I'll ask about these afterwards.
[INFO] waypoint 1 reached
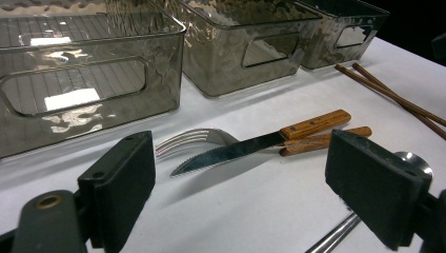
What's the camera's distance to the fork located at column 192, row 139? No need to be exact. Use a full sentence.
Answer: The estimated depth of the fork located at column 192, row 139 from the camera is 0.19 meters.
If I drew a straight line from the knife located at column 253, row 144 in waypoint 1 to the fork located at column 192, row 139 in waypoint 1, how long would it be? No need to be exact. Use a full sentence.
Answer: The distance of the knife located at column 253, row 144 in waypoint 1 from the fork located at column 192, row 139 in waypoint 1 is about 0.05 meters.
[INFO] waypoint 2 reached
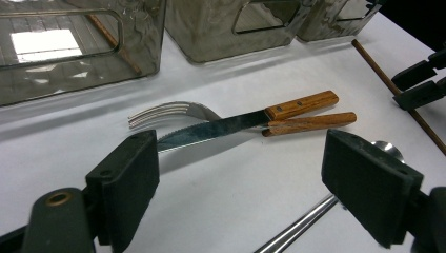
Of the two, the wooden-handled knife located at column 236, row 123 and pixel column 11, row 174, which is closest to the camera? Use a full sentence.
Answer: The wooden-handled knife located at column 236, row 123 and pixel column 11, row 174 differ in depth, and the closer of them is pixel column 11, row 174.
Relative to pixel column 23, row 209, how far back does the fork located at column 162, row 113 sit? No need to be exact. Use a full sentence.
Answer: Subtracting the depth of pixel column 23, row 209 from that of the fork located at column 162, row 113 gives 0.05 meters.
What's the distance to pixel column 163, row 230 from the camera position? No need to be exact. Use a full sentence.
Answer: The depth at pixel column 163, row 230 is 0.13 meters.
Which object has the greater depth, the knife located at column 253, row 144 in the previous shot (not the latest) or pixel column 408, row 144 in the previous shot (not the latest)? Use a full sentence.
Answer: Of the knife located at column 253, row 144 in the previous shot (not the latest) and pixel column 408, row 144 in the previous shot (not the latest), the more remote from the camera is pixel column 408, row 144 in the previous shot (not the latest).
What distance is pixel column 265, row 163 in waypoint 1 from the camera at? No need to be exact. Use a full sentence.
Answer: In camera coordinates, pixel column 265, row 163 in waypoint 1 has a depth of 0.19 meters.
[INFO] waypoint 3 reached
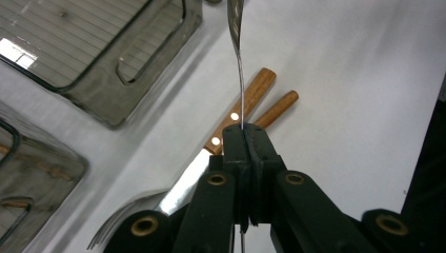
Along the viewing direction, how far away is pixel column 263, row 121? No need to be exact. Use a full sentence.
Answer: Along the camera's viewing axis, pixel column 263, row 121 is 0.19 meters out.
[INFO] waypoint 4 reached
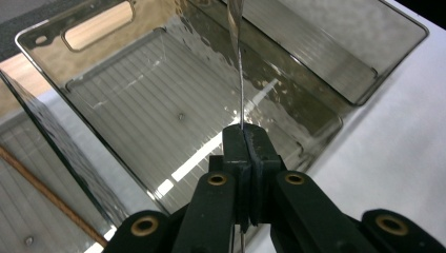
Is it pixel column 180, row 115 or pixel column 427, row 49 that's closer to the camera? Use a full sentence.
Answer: Between pixel column 180, row 115 and pixel column 427, row 49, the one closer to the camera is pixel column 180, row 115.
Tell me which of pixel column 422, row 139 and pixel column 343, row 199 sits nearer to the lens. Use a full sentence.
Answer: Checking pixel column 422, row 139 against pixel column 343, row 199, the one with less depth is pixel column 343, row 199.
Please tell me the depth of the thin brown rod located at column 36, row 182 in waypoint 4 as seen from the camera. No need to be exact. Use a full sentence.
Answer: Along the camera's viewing axis, the thin brown rod located at column 36, row 182 in waypoint 4 is 0.22 meters out.
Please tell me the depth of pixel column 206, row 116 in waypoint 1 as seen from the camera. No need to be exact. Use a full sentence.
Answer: Measured from the camera, pixel column 206, row 116 in waypoint 1 is 0.22 meters away.
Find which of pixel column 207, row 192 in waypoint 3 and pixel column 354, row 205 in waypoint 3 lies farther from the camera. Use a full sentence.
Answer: Given pixel column 207, row 192 in waypoint 3 and pixel column 354, row 205 in waypoint 3, the farther one from the lens is pixel column 354, row 205 in waypoint 3.
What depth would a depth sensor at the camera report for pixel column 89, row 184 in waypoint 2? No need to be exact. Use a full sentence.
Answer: The depth at pixel column 89, row 184 in waypoint 2 is 0.06 meters.
